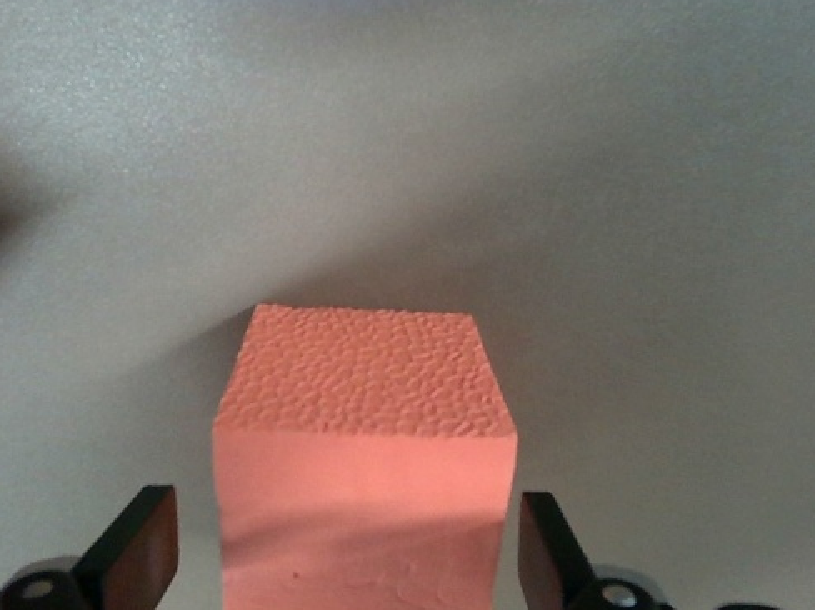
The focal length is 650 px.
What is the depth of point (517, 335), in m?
0.184
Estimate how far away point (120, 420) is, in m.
0.189
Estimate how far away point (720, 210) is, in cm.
17.3
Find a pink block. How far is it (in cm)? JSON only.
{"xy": [367, 435], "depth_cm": 12.5}
